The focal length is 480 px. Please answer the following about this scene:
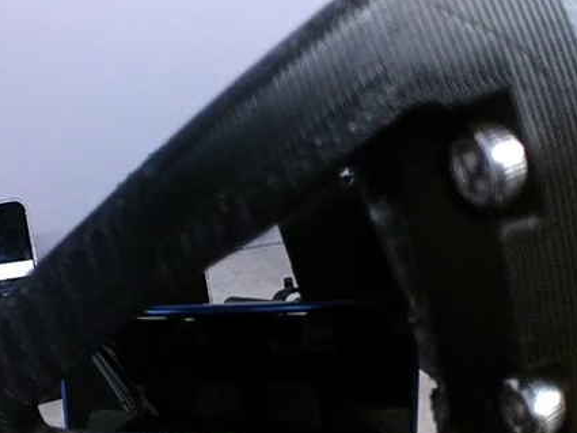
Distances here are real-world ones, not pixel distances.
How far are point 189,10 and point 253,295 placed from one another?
369 millimetres

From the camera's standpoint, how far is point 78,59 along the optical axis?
0.52m

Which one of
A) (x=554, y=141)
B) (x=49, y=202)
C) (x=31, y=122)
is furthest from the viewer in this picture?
(x=49, y=202)

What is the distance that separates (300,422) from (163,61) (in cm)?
56.1

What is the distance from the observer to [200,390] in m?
0.08

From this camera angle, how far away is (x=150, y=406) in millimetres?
83

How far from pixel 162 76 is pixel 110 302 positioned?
1.891ft

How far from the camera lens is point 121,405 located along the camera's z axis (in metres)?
0.08

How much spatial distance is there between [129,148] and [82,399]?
0.55 meters

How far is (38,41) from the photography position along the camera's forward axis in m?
0.48

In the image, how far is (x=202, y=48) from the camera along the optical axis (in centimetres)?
58.5

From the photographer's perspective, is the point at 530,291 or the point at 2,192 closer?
the point at 530,291

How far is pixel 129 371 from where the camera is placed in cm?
8.3

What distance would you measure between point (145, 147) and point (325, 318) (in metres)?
0.56

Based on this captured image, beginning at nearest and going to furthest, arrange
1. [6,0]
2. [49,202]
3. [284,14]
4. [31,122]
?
[6,0] → [31,122] → [49,202] → [284,14]

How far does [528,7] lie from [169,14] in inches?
22.85

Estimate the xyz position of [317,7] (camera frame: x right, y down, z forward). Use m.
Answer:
(0.045, -0.295, 0.635)

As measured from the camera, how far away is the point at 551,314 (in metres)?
0.04

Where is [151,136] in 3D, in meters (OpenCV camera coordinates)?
(-0.176, -0.106, 0.600)

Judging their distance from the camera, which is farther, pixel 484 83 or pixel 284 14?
pixel 284 14

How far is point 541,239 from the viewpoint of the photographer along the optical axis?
0.04 metres

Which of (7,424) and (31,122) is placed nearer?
(7,424)

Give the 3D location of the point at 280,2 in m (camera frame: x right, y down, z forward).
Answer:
(-0.006, -0.290, 0.607)
